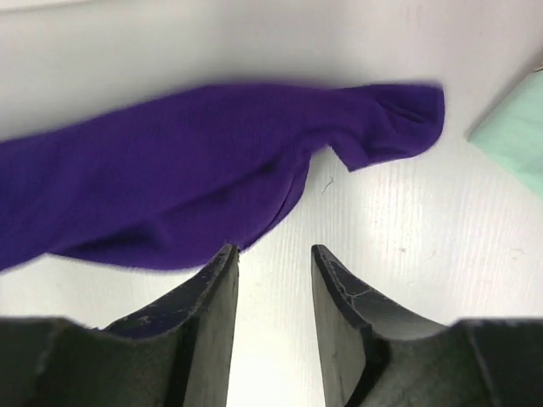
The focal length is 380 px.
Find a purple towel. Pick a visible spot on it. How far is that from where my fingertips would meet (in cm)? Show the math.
Where the fingertips would meet: pixel (273, 252), depth ≈ 15.0 cm
Purple towel: pixel (165, 180), depth ≈ 30.2 cm
Ahead = object depth − fingertip depth = 30.2 − 15.0 = 15.2 cm
Right of the fingertips ≈ -8.9 cm
Down from the fingertips ≈ -4.1 cm
Distance = √(ahead² + right² + down²) = √(15.2² + (-8.9)² + (-4.1)²) = 18.1 cm
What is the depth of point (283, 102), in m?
0.276
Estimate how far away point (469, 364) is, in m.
0.034
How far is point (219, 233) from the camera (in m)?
0.311
